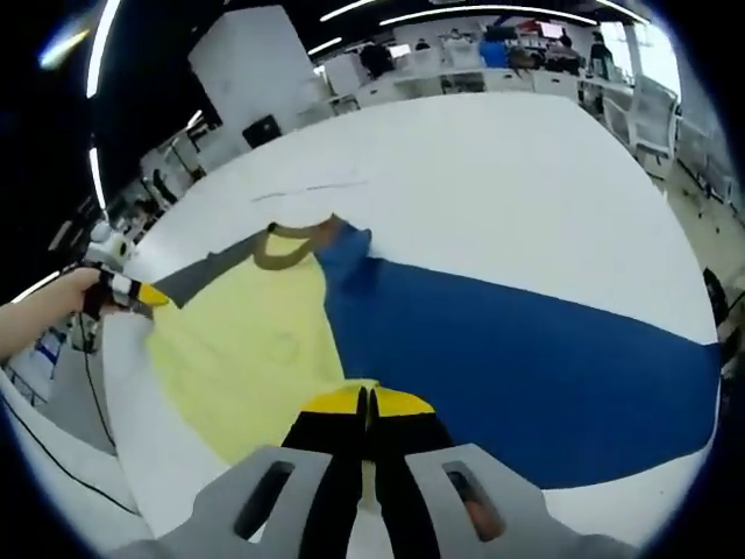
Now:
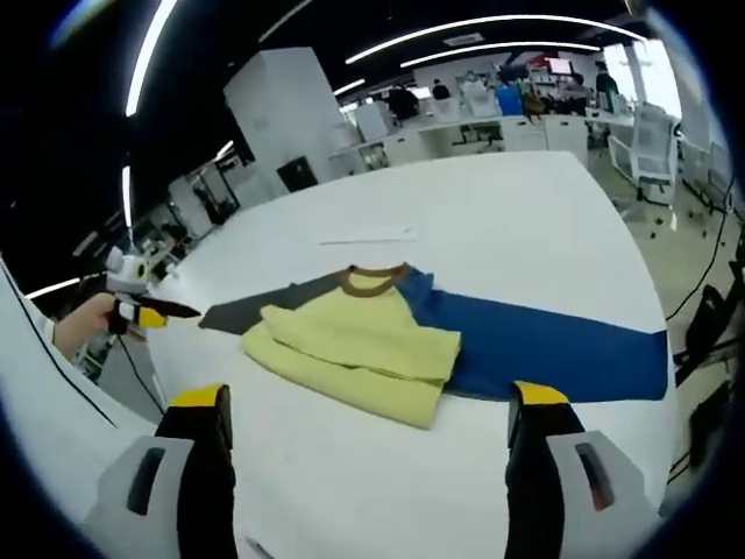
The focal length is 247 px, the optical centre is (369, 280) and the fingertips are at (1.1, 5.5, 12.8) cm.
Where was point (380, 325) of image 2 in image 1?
[281, 316]
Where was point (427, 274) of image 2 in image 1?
[362, 231]
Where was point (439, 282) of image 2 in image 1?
[379, 245]
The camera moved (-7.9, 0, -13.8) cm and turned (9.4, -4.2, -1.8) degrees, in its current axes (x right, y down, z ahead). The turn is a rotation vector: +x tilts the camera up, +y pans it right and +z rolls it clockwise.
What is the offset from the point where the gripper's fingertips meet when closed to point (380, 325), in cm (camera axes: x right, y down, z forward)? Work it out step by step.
Match in image 1: (281, 316)
Lens distortion: small
Without the rotation = (281, 316) rotated by (-9.4, 4.2, 1.8) degrees = (296, 355)
Disparity in x = 296 − 380 = -84 px
Pixels from centre = 296 − 369 = -73 px
Depth = (focal length × move right − pixels from centre × move ahead) / disparity = (247 × (-7.9) − (-73) × (-13.8)) / (-84) = (-1951.3 − 1007.4) / (-84) = -2958.7 / (-84) = 35.2 cm
Right of the camera ≈ 1.6 cm
Down from the camera ≈ 6.6 cm
Offset = (right, down, depth) − fingertips = (1.6, 6.6, 35.2) − (1.1, 5.5, 12.8) = (0.5, 1.1, 22.4) cm
Would the fingertips close on that exact spot? no
